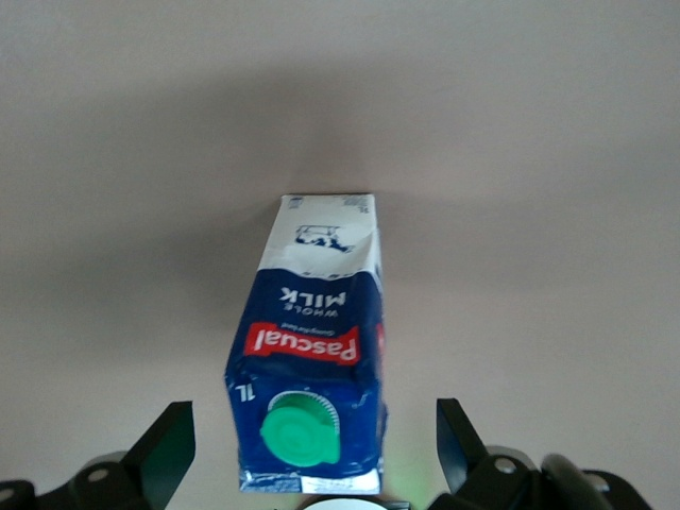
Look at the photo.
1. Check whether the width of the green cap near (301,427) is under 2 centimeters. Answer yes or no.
no
